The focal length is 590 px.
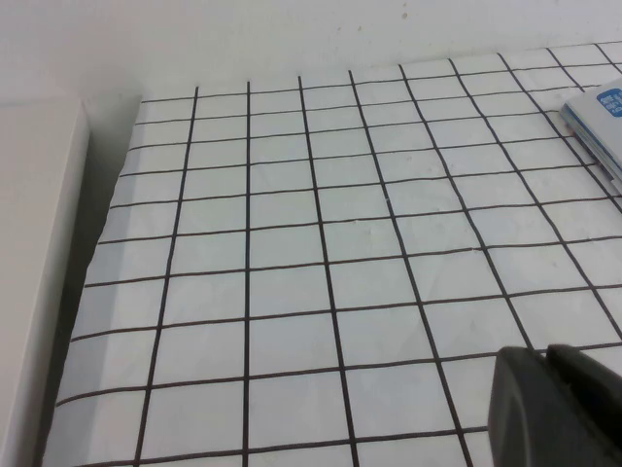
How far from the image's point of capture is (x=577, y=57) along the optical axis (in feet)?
1.84

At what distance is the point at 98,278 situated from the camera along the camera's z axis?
0.36 m

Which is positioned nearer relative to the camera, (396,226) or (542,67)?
(396,226)

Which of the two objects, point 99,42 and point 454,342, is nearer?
point 454,342

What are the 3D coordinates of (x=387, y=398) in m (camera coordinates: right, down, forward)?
(0.039, 0.076, 0.286)

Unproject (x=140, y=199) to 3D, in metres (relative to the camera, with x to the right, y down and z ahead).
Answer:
(-0.120, -0.030, 0.424)

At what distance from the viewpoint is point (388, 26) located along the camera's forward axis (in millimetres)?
546

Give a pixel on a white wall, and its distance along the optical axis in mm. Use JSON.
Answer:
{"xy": [293, 40], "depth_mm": 540}

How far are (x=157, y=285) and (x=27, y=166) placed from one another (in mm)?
190

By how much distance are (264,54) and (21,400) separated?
366 mm

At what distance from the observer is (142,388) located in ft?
0.98

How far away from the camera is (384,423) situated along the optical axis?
0.28 metres

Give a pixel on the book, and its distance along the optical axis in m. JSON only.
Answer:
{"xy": [595, 121], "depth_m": 0.439}

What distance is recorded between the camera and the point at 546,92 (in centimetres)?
51.1

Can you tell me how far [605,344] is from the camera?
0.994 ft

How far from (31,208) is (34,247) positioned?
47 millimetres

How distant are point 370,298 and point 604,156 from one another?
0.21 metres

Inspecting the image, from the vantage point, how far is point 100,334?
1.079ft

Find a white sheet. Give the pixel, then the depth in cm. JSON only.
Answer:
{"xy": [321, 244], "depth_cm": 37.5}
